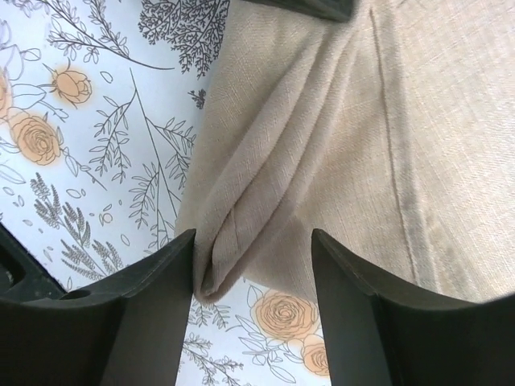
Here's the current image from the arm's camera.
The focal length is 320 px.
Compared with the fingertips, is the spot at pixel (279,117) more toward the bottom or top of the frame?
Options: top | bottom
top
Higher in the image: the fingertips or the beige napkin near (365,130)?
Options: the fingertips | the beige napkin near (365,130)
the beige napkin near (365,130)
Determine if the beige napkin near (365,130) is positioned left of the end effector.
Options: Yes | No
No
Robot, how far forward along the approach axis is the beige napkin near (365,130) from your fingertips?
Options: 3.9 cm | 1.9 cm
3.9 cm
